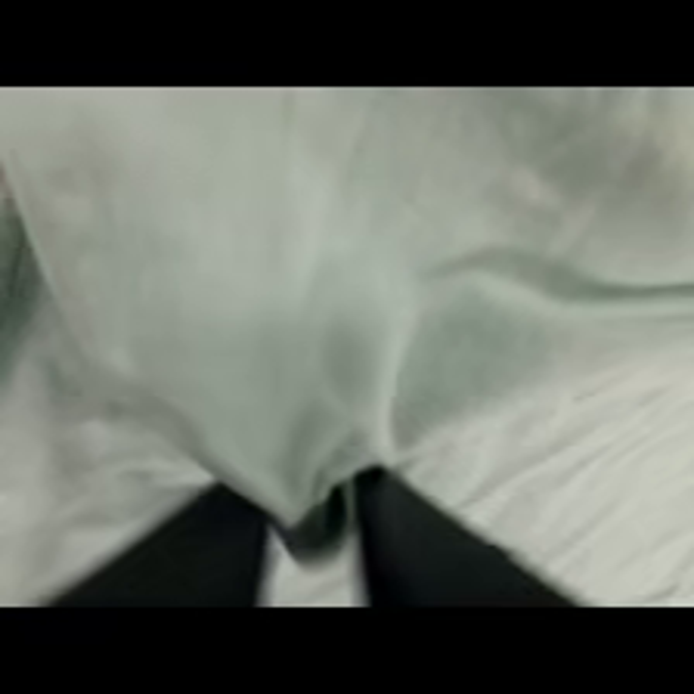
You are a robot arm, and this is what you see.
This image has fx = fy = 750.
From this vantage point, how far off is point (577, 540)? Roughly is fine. 13 inches.
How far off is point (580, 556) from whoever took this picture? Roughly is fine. 13 inches.
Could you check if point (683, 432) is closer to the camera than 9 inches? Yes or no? No.
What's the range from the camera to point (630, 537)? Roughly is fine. 13 inches.
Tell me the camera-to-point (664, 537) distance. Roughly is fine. 14 inches.
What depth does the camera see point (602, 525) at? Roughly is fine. 13 inches.
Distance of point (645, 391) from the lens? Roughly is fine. 11 inches.
